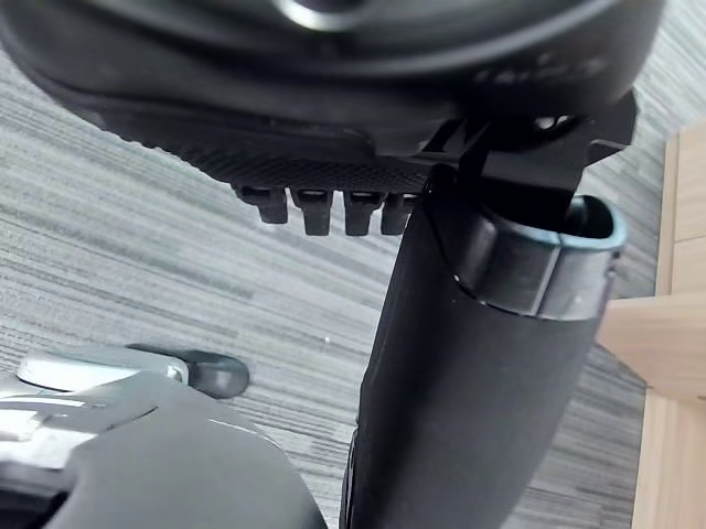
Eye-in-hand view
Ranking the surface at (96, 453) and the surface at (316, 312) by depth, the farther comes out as the surface at (316, 312).
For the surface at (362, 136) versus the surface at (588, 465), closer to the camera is the surface at (362, 136).
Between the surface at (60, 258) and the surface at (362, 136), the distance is 58 cm.
